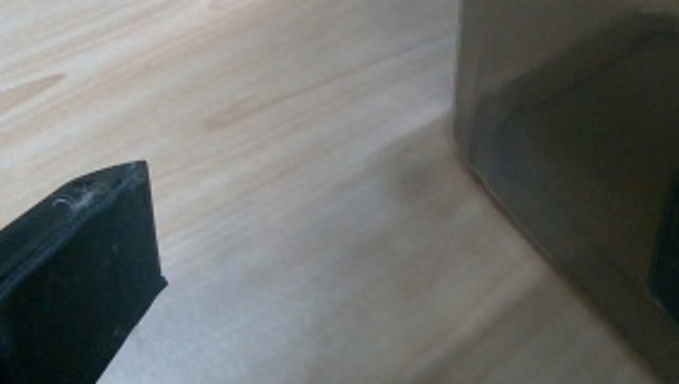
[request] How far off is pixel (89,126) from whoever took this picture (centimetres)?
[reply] Maybe 18.7 cm.
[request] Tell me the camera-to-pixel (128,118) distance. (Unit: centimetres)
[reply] Maybe 18.8 cm.
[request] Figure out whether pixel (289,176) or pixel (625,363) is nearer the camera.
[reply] Pixel (625,363) is closer.
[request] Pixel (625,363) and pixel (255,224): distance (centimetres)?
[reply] About 11.2 cm apart.
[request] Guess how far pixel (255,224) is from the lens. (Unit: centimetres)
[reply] That's 16.5 cm.
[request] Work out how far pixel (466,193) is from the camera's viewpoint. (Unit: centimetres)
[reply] Around 16.7 cm.
